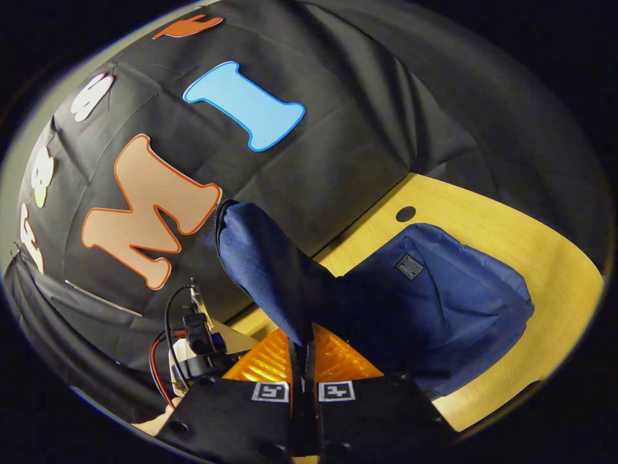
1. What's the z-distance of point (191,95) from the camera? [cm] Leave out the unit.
28.9
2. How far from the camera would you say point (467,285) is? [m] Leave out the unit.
0.204
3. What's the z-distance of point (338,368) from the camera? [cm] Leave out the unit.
8.2
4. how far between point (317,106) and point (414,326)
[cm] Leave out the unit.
46.5
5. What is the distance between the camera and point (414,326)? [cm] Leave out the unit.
21.8
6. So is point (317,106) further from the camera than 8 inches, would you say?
Yes
